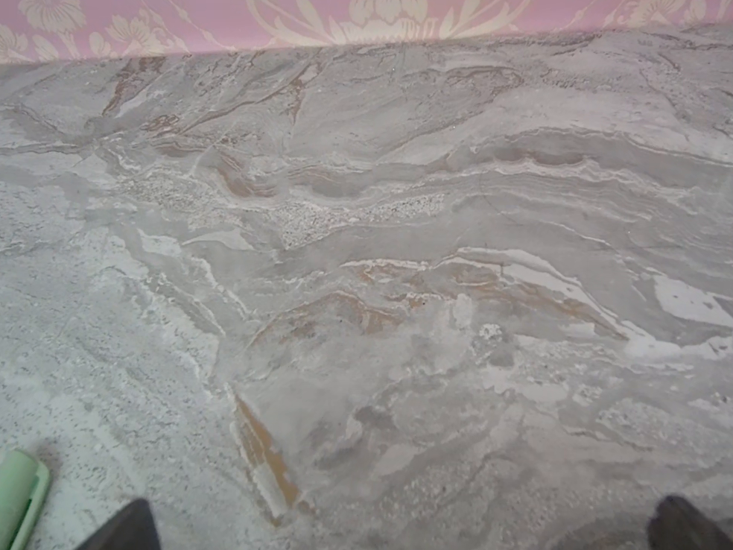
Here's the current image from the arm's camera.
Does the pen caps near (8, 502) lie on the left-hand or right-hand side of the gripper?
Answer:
left
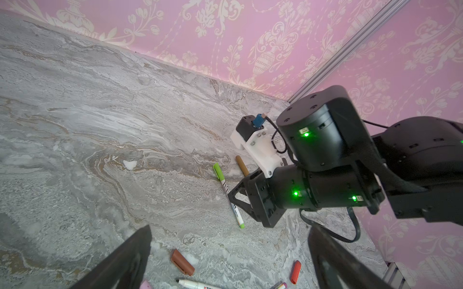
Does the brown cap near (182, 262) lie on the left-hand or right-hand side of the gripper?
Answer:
left
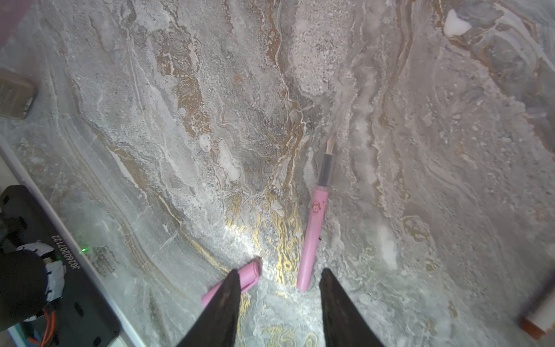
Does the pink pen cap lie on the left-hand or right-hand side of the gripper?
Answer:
left
